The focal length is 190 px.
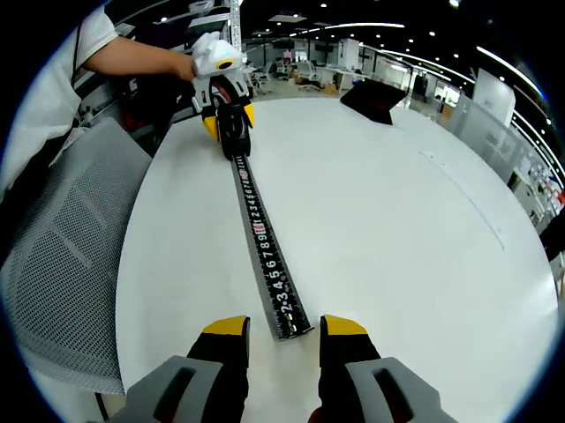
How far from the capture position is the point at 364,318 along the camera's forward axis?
13.0 centimetres

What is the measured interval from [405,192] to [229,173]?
0.829ft

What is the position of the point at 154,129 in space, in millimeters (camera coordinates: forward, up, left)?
(817, 575, 794)

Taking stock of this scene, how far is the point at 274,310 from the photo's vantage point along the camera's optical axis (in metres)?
0.129

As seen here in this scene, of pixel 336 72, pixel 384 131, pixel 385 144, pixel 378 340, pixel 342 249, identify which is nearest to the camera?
pixel 378 340

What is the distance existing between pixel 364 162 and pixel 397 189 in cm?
6.9

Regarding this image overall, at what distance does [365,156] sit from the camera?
275 millimetres

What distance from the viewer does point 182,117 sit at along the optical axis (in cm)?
83.0

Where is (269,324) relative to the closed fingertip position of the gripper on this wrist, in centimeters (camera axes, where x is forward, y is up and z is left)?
(0.5, -1.6, 1.6)

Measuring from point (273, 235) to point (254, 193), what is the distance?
6.7cm

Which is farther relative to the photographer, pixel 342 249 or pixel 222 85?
pixel 222 85

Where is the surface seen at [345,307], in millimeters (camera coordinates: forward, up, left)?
(138, -68, -50)

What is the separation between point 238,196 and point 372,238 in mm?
159

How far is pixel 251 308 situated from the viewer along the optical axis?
13.9 centimetres

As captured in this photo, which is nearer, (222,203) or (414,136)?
(222,203)

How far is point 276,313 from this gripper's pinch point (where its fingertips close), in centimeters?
1.1

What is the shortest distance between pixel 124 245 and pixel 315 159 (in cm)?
29.4

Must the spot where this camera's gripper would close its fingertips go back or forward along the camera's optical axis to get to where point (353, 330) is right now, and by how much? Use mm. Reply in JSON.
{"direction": "back", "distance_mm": 40}

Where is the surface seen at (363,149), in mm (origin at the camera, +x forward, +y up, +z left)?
(291, 133, -138)

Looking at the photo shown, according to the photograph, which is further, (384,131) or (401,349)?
(384,131)

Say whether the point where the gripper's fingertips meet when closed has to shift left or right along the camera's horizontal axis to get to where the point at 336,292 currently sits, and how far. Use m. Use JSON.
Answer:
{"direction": "right", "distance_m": 0.039}

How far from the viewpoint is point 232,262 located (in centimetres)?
16.5

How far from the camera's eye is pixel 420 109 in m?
2.988

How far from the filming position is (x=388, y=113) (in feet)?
1.308

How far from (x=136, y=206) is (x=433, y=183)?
0.483 metres

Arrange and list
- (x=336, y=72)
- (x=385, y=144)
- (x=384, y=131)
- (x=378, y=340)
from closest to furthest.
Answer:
(x=378, y=340)
(x=385, y=144)
(x=384, y=131)
(x=336, y=72)

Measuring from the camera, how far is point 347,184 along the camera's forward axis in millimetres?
230
